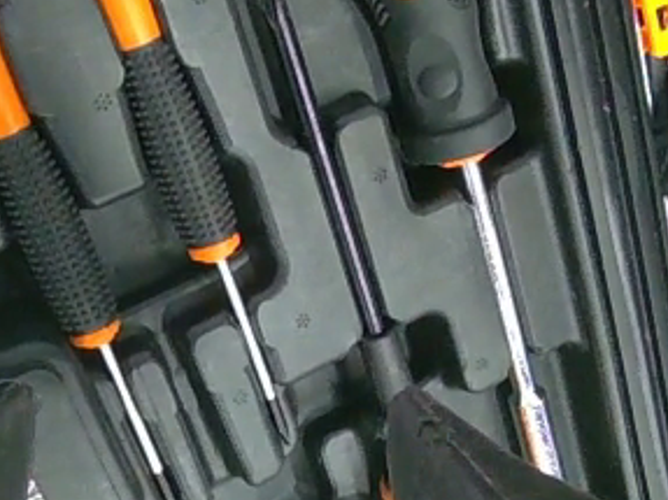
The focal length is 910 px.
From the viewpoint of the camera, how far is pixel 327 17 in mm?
191

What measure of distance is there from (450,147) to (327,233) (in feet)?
0.110

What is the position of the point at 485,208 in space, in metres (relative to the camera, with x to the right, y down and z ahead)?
(0.035, -0.009, 0.216)

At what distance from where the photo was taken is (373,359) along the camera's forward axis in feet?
0.699

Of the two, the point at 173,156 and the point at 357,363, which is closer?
the point at 173,156

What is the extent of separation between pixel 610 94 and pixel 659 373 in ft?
0.250

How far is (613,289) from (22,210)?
0.145 metres

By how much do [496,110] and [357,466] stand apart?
0.294 ft

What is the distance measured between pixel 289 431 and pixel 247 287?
1.43 inches

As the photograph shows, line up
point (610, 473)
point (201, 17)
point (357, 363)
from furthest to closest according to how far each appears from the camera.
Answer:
point (610, 473)
point (357, 363)
point (201, 17)

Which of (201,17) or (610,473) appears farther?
(610,473)

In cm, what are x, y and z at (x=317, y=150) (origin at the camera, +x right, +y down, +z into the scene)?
(-0.4, -2.1, 19.4)

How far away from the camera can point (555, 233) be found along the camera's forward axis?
22.8 cm

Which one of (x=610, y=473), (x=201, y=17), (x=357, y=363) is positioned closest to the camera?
(x=201, y=17)

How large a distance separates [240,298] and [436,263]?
0.156ft

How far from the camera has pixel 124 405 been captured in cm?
18.4

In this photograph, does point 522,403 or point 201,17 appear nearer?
point 201,17

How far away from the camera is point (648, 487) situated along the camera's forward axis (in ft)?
0.823

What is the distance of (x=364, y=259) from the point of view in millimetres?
205

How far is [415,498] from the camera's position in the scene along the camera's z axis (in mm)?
131

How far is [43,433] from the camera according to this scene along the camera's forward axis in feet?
0.568

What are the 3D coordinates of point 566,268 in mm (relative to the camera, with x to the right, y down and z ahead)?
(57, 5, 232)

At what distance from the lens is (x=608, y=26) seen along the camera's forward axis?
21.4 cm
